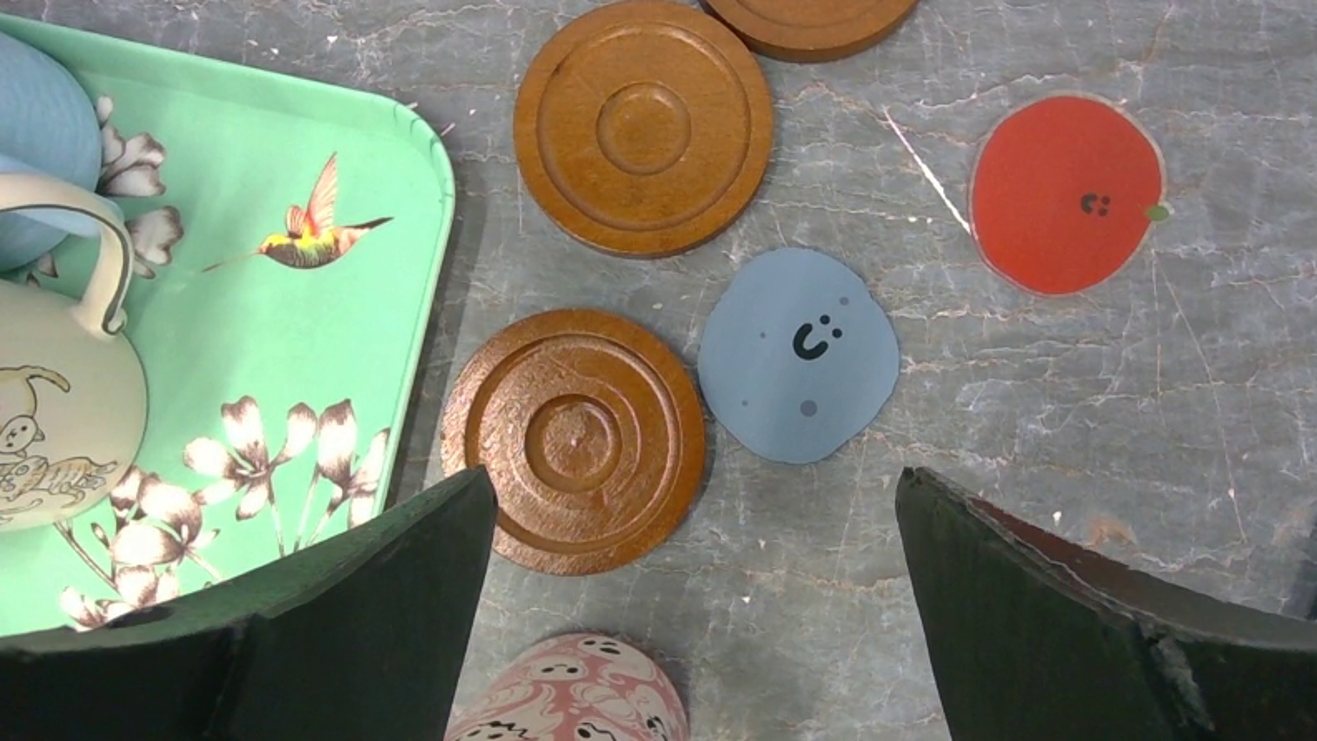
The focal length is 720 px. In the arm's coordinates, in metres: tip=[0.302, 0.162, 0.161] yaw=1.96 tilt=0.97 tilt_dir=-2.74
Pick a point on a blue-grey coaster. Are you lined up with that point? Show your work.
Blue-grey coaster: pixel (799, 348)
Going straight down, the gripper lands at: (707, 469)
Offset right in the picture ≈ 0.038 m
Offset up in the picture ≈ 0.051 m
Picture right, in the arm's axes = (cos(yaw), sin(yaw)) = (cos(1.96), sin(1.96)) = (-0.379, 0.925)
Picture up, in the arm's axes = (-sin(yaw), cos(yaw)) = (-0.925, -0.379)
Move = offset right × picture right + offset up × picture up = 0.038 × (-0.379, 0.925) + 0.051 × (-0.925, -0.379) = (-0.062, 0.016) m
Goal = tip + move = (0.302, 0.162) + (-0.062, 0.016) = (0.240, 0.178) m
Distance to move = √((-0.062)² + 0.016²) = 0.064 m
Lined up (within 0.02 m)? 0.064 ≥ 0.02, so no
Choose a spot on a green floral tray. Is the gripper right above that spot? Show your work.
Green floral tray: pixel (276, 336)
Going straight down, the gripper lands at: (707, 469)
Offset right in the picture ≈ -0.186 m
Offset up in the picture ≈ 0.058 m
Picture right, in the arm's axes = (cos(yaw), sin(yaw)) = (cos(1.96), sin(1.96)) = (-0.379, 0.925)
Picture up, in the arm's axes = (-sin(yaw), cos(yaw)) = (-0.925, -0.379)
Move = offset right × picture right + offset up × picture up = -0.186 × (-0.379, 0.925) + 0.058 × (-0.925, -0.379) = (0.017, -0.194) m
Goal = tip + move = (0.302, 0.162) + (0.017, -0.194) = (0.319, -0.032) m
Distance to move = √(0.017² + (-0.194)²) = 0.195 m
Lined up (within 0.02 m)? 0.195 ≥ 0.02, so no
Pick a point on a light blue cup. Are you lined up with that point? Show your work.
Light blue cup: pixel (50, 137)
Going straight down, the gripper lands at: (707, 469)
Offset right in the picture ≈ -0.264 m
Offset up in the picture ≈ 0.134 m
Picture right, in the arm's axes = (cos(yaw), sin(yaw)) = (cos(1.96), sin(1.96)) = (-0.379, 0.925)
Picture up, in the arm's axes = (-sin(yaw), cos(yaw)) = (-0.925, -0.379)
Move = offset right × picture right + offset up × picture up = -0.264 × (-0.379, 0.925) + 0.134 × (-0.925, -0.379) = (-0.024, -0.295) m
Goal = tip + move = (0.302, 0.162) + (-0.024, -0.295) = (0.278, -0.133) m
Distance to move = √((-0.024)² + (-0.295)²) = 0.296 m
Lined up (within 0.02 m)? 0.296 ≥ 0.02, so no
